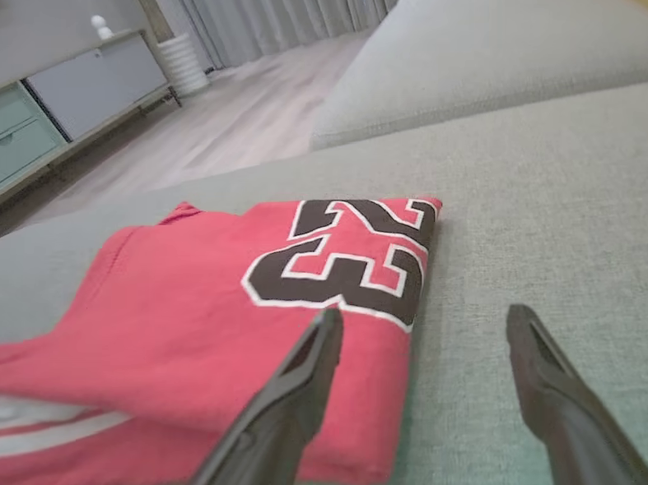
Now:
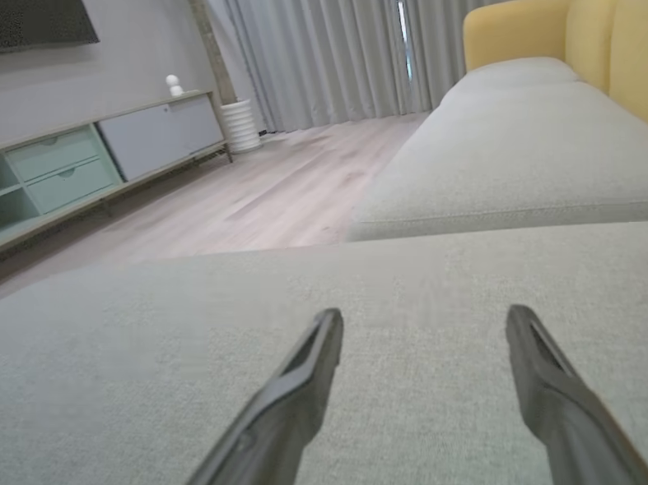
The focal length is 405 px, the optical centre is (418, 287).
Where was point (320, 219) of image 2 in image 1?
[285, 154]
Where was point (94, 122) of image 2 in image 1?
[21, 79]
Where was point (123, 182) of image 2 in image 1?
[68, 143]
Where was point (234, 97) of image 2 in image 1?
[170, 32]
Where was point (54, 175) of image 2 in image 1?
out of view
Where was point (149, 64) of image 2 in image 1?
[68, 6]
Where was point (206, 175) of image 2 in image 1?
[156, 124]
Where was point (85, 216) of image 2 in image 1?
[36, 186]
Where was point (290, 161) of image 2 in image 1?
[243, 97]
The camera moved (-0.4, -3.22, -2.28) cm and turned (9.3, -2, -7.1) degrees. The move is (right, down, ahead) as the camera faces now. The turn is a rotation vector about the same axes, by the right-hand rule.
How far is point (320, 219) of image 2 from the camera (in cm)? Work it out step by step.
Match in image 1: (285, 154)
Lens distortion: small
With the camera's turn undone = (285, 154) rotated by (-9.3, 2, 7.1) degrees = (318, 211)
Disparity in y = 211 − 219 = -8 px, too small to triangulate
Estimated depth ≈ 161.4 cm
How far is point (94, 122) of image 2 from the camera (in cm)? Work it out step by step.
Match in image 1: (21, 79)
Lens distortion: too large to triangulate
Estimated depth ≈ 193.0 cm
